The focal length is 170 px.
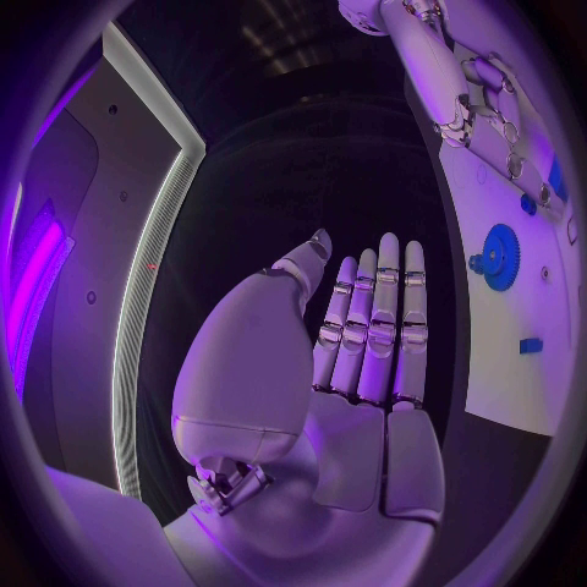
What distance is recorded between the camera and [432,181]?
43.0 cm

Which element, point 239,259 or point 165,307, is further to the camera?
point 165,307

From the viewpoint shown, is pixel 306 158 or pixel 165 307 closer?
pixel 306 158

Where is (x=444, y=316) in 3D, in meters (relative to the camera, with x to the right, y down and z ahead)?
(0.406, 0.049, 0.349)

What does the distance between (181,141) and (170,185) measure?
1.301ft

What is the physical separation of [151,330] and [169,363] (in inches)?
15.09

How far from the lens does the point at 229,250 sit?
0.736m

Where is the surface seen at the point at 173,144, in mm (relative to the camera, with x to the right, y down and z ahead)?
(-1151, -1110, 1042)

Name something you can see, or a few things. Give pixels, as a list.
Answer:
- blue gear [498, 256]

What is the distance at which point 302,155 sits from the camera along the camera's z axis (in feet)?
2.282

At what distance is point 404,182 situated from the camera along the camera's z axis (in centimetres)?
47.2

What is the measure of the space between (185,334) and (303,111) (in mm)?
1257

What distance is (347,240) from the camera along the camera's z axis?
511mm

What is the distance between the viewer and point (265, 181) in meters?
0.751

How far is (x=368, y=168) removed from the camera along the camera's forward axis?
0.543m

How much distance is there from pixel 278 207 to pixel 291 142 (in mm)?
374

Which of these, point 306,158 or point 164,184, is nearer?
point 306,158

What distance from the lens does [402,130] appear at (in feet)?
1.713
